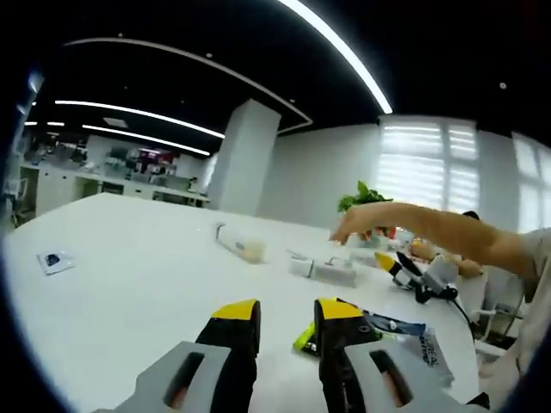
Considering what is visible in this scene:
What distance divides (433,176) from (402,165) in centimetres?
48.1

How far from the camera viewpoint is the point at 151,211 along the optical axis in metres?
0.52

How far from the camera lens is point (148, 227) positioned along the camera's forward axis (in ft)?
1.14

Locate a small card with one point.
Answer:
(53, 260)

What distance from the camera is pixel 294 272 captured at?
11.92 inches

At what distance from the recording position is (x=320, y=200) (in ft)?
9.54

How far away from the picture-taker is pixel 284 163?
3664 millimetres

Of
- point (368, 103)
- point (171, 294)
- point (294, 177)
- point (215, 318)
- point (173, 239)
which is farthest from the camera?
point (294, 177)

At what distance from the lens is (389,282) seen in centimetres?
34.2

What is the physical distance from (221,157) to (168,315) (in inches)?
115.40

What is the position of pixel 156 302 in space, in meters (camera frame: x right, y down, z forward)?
(-0.121, 0.082, 0.128)

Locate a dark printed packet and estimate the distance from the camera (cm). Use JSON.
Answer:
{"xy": [392, 325], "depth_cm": 15.7}

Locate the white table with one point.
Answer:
(129, 284)

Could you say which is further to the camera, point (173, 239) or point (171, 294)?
point (173, 239)

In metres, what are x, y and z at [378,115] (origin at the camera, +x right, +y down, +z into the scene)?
(1.542, -1.637, 2.354)

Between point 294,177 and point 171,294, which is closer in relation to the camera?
point 171,294

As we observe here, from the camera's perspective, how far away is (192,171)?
4.89 metres

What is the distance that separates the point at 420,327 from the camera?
0.15 metres

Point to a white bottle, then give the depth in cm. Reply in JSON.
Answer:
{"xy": [240, 244], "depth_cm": 32.1}

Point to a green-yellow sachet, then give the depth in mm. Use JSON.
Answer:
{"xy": [303, 337], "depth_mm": 121}

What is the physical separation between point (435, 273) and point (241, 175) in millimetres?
2669

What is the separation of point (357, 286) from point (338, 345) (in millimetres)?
272
